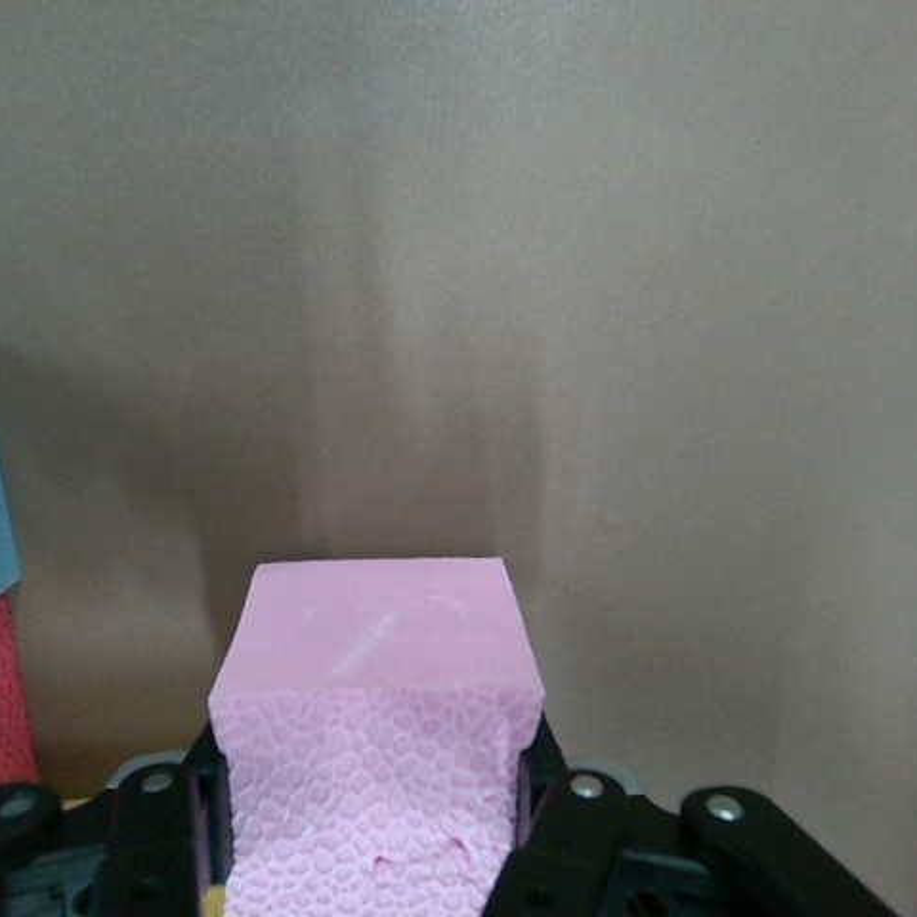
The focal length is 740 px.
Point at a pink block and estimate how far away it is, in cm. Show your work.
Location: (375, 702)
Edge pixels: (218, 738), (530, 738)
Span in pixels = 530 - 218 = 312 px
Physical span ≈ 5.3 cm
Distance = focal length × physical span / span in pixels = 740 × 5.3 / 312 = 12.6 cm
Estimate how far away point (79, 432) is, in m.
0.17
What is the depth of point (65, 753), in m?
0.19
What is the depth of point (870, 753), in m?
0.21
